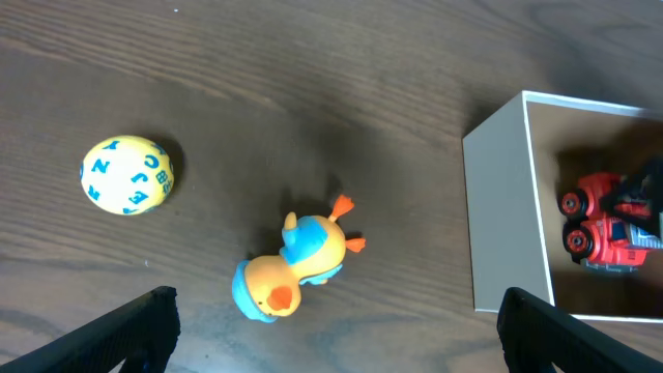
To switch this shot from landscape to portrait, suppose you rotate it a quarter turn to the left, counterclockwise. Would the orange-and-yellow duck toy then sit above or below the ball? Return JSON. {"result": "above"}
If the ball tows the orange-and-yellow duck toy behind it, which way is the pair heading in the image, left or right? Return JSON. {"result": "left"}
